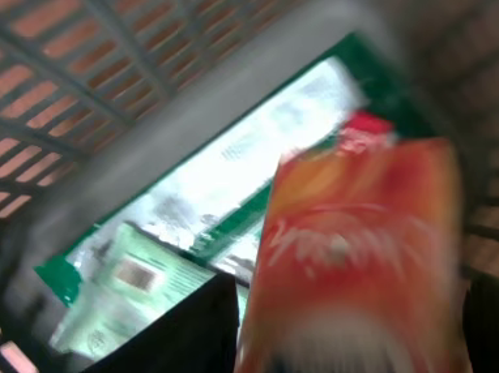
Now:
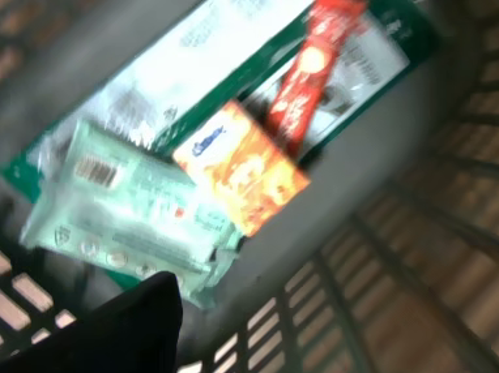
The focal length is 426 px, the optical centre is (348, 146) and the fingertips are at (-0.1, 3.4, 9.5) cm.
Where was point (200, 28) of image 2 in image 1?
[242, 140]
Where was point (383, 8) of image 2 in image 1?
[407, 129]
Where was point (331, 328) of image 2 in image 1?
out of view
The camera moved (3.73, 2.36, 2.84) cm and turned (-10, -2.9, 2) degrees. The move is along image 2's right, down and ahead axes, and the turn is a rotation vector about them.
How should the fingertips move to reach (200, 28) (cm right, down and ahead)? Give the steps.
In image 1: (242, 140)
Lens distortion: small
Corrected for the turn = (242, 140) rotated by (10, 2.9, -2) degrees = (262, 69)
Disparity in x = 262 - 200 = 62 px
Pixels from centre = 262 - 348 = -86 px
Depth = (focal length * move right - pixels from centre * move ahead) / disparity = (426 * 3.73 - (-86) * 2.84) / 62 = (1588.98 - (-244.24)) / 62 = 1833.22 / 62 = 29.6 cm
Right of the camera = (x - centre x) * depth / focal length = (200 - 348) * 29.6 / 426 = -10.3 cm
Down from the camera = (y - centre y) * depth / focal length = (28 - 146) * 29.6 / 426 = -8.2 cm
Offset = (right, down, depth) - fingertips = (-10.3, -8.2, 29.6) - (-0.1, 3.4, 9.5) = (-10.2, -11.6, 20.1) cm
Would the fingertips close on that exact spot? no
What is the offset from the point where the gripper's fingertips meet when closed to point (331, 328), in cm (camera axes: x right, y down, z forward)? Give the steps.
In image 1: out of view, so can't triangulate
Depth ~ 21.9 cm
Right of the camera = (x - centre x) * depth / focal length = (331 - 348) * 21.9 / 426 = -0.9 cm
Down from the camera = (y - centre y) * depth / focal length = (328 - 146) * 21.9 / 426 = 9.4 cm
Offset = (right, down, depth) - fingertips = (-0.9, 9.4, 21.9) - (-0.1, 3.4, 9.5) = (-0.8, 6.0, 12.4) cm
Would the fingertips close on that exact spot? no
